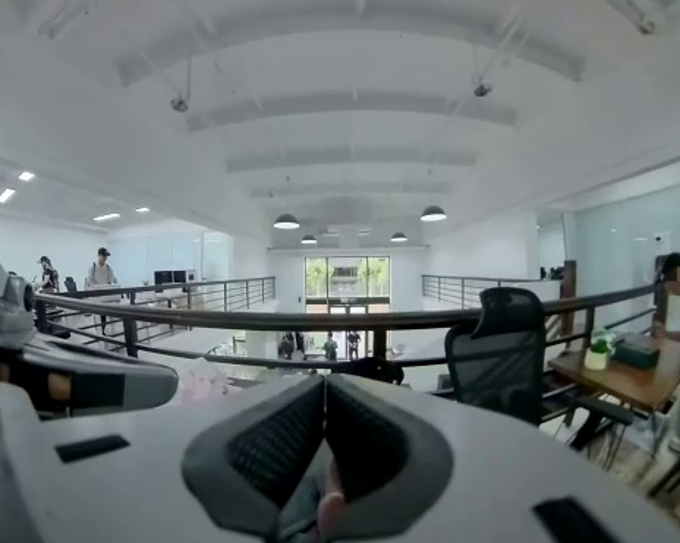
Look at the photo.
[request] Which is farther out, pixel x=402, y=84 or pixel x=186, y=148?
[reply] pixel x=186, y=148
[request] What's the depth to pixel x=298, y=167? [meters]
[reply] 4.2
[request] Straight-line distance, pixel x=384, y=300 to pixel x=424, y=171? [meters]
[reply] 4.1
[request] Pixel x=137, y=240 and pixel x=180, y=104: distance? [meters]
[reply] 5.0
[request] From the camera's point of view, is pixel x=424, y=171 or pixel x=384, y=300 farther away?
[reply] pixel x=384, y=300
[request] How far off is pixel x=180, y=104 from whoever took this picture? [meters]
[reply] 1.5
